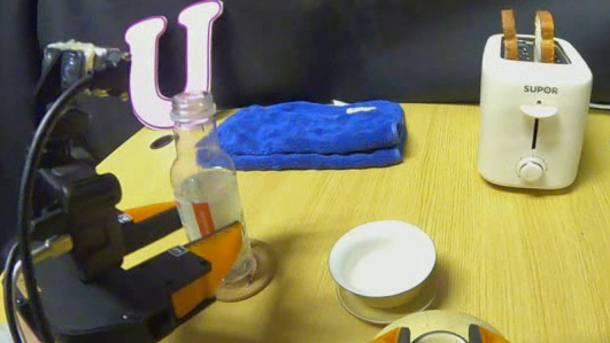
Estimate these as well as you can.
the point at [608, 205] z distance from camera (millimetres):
308
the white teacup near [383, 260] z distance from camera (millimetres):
296
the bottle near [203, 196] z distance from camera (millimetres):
295
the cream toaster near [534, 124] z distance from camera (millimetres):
325
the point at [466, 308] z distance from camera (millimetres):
270
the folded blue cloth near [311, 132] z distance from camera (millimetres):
587
